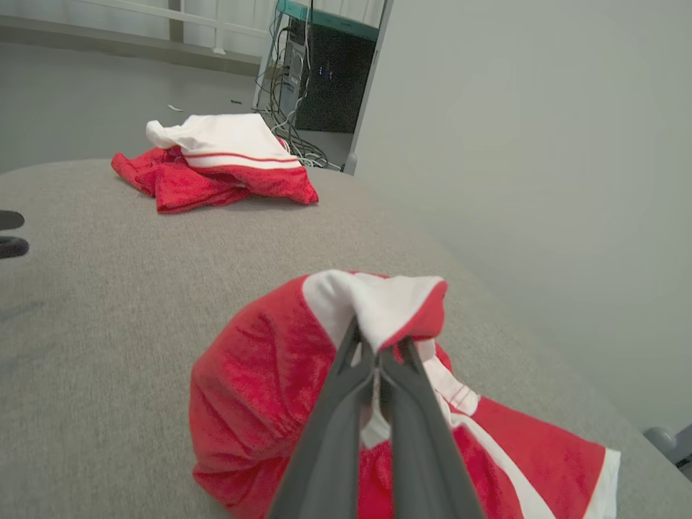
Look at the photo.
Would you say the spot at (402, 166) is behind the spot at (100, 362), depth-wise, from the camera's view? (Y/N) Y
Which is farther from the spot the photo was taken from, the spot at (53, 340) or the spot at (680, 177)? spot at (680, 177)
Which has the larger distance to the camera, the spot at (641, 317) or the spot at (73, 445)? spot at (641, 317)
